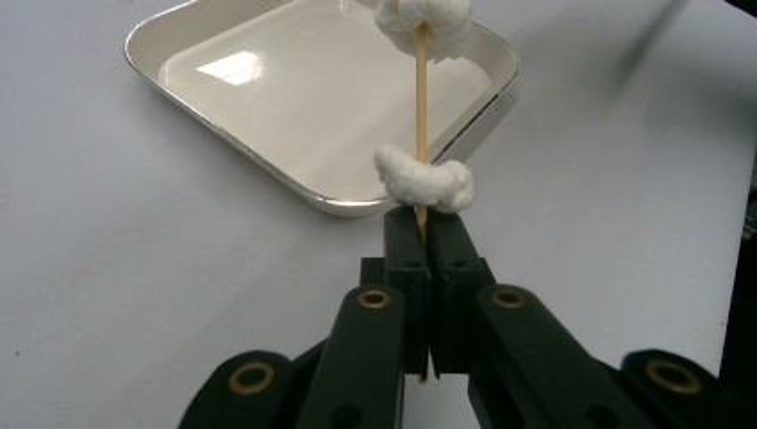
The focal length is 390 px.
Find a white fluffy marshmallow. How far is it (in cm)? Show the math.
Position in the image: (422, 183)
Opposite edges: (377, 169), (472, 192)
Apparent size = sqrt((472 - 377)**2 + (192 - 169)**2) = 98 px
True size ~ 2.1 cm
Depth = focal length * true size / apparent size = 390 * 2.1 / 98 = 8.4 cm
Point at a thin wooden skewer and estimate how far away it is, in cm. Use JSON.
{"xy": [422, 49], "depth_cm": 8.9}
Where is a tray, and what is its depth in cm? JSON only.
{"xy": [288, 74], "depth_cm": 19.8}
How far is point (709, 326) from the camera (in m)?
0.15
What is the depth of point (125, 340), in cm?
11.9
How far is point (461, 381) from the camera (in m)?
0.12
